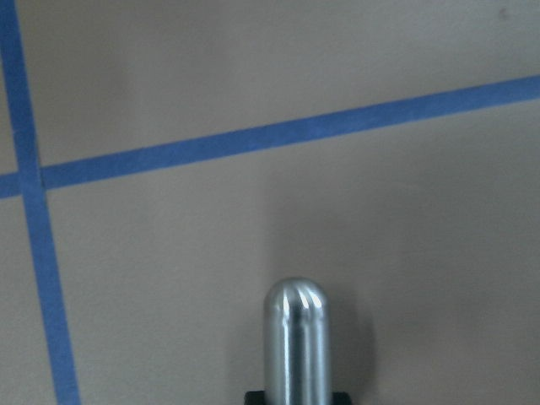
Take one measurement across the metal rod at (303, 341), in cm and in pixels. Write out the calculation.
True size ≈ 2.3 cm
Opposite edges: (265, 341), (328, 341)
Apparent size = 328 - 265 = 63 px
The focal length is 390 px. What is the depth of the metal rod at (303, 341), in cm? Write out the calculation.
Depth = focal length * true size / apparent size = 390 * 2.3 / 63 = 14.2 cm
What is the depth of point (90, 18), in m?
0.163
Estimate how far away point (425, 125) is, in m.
0.164
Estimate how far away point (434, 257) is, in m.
0.164
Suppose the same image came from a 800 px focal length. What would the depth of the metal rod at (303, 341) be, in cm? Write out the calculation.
Depth = focal length * true size / apparent size = 800 * 2.3 / 63 = 29.2 cm
